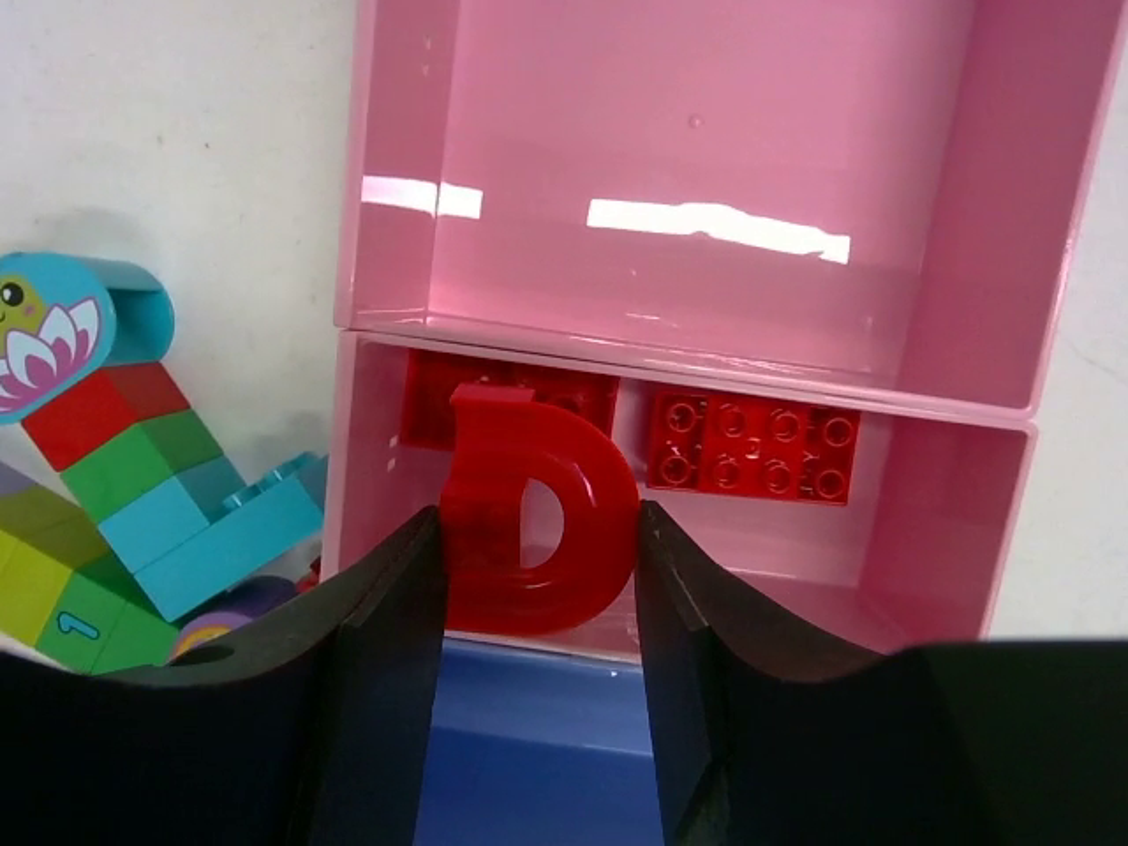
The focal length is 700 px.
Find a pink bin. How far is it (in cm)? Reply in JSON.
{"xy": [808, 201], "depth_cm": 22.2}
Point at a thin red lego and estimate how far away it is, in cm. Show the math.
Position in the image: (730, 445)
Opposite edges: (651, 436), (851, 457)
Size in the image = √((851 - 651)² + (457 - 436)²) = 201 px
Real size ≈ 6.2 cm
Depth = focal length · real size / size in the image = 700 · 6.2 / 201 = 21.6 cm
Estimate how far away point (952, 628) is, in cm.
18.2
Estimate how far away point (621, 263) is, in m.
0.23
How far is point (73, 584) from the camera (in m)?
0.22
